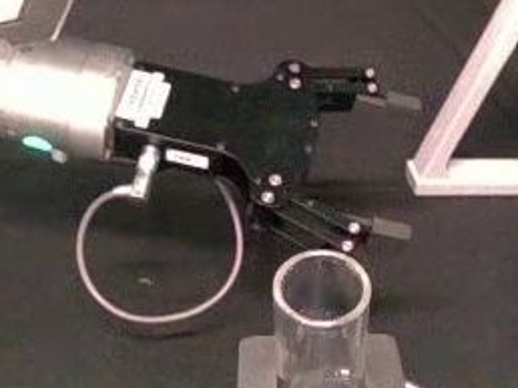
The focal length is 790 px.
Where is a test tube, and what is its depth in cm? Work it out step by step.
Pixel: (320, 284)
Endpoints: (278, 385), (364, 385)
Apparent size = 364 - 278 = 86 px
Physical size ≈ 1.6 cm
Distance = focal length · physical size / apparent size = 790 · 1.6 / 86 = 14.7 cm
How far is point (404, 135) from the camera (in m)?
0.603
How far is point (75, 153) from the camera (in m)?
0.386
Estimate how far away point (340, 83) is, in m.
0.416
